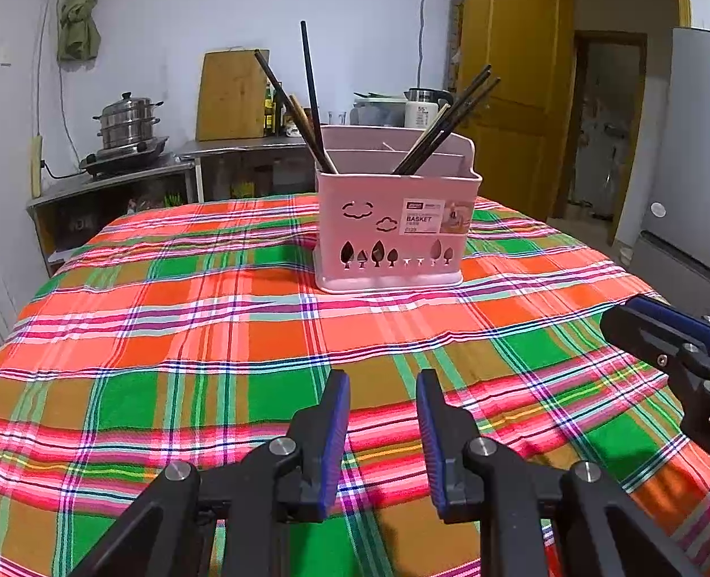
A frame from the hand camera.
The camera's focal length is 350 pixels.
Q1. Looking at this photo, what's the depth of the yellow door at (509, 68)?
A. 138.2 cm B. 300.9 cm C. 655.3 cm
A1. A.

Q2. Which is the more distant of the cutting board at (232, 93) and the plaid cloth at (220, 346)?
A. the plaid cloth B. the cutting board
A2. B.

Q3. Depth-wise, the pink utensil basket at (396, 227) or the steamer pot at (129, 122): which comes first?
A. the steamer pot B. the pink utensil basket
A3. B.

Q4. ok so point (319, 439) and point (335, 318), which one is further away from the camera in this shot
A. point (319, 439) B. point (335, 318)
A4. B.

